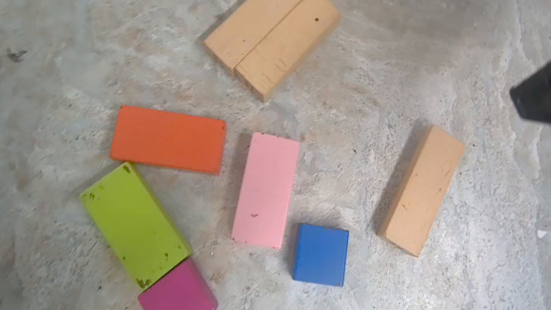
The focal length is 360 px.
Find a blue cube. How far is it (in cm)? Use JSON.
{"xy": [321, 250], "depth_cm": 21.0}
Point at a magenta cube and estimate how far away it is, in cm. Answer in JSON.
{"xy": [177, 302], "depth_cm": 19.3}
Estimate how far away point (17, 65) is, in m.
0.219
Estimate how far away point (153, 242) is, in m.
0.198
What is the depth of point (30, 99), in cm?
21.7
